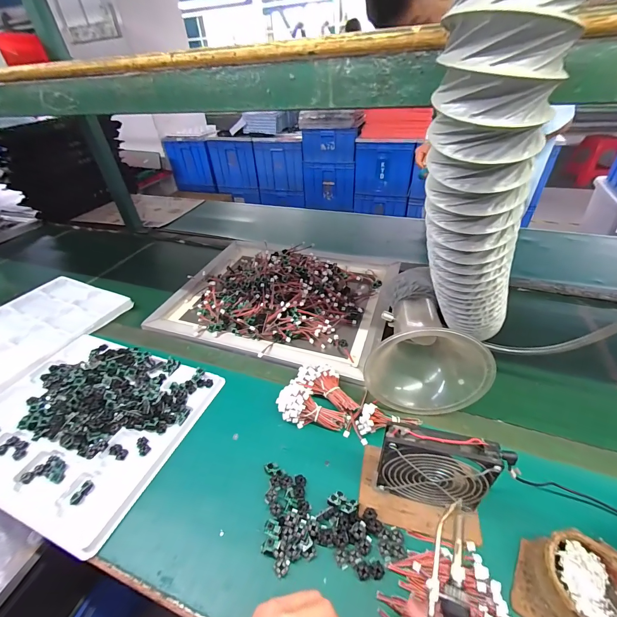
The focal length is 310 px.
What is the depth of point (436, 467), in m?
0.35
